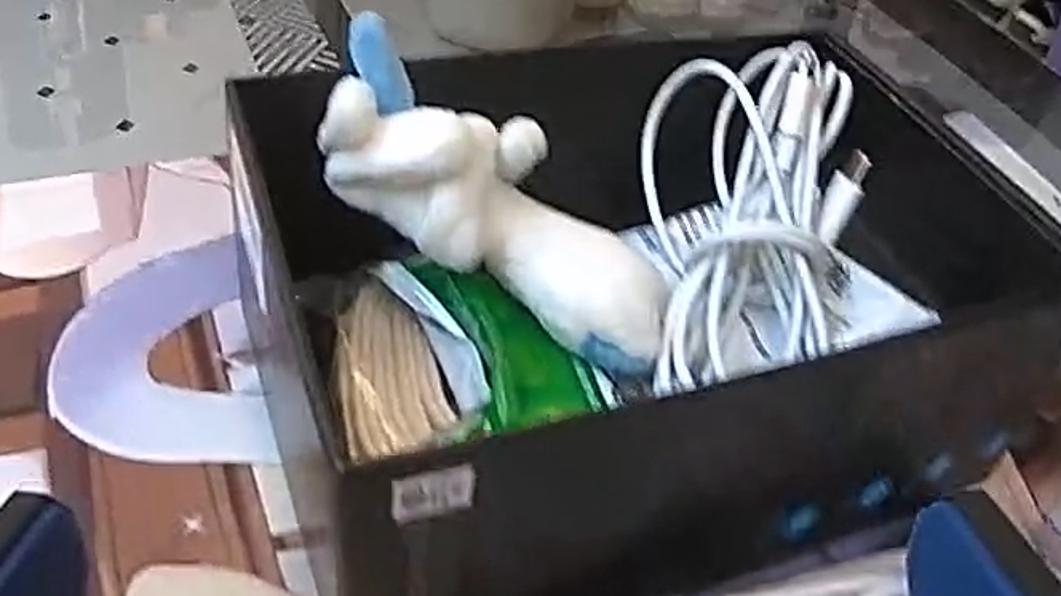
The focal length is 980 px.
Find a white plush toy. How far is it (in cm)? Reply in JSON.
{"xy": [430, 171], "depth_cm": 20.7}
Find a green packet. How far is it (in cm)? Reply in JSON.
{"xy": [510, 381], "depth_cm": 20.2}
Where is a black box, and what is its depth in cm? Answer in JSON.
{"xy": [484, 547], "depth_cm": 16.1}
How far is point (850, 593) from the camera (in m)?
0.18
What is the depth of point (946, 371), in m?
0.19
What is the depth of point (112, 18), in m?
0.42
